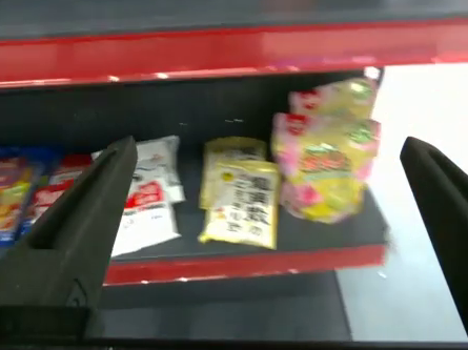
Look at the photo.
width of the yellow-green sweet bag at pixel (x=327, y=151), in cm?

about 15.1 cm

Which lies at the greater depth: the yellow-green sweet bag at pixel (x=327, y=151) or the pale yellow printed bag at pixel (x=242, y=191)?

the pale yellow printed bag

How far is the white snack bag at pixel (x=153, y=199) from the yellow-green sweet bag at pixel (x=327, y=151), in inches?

about 13.1 in

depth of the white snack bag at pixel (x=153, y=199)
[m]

about 0.659 m

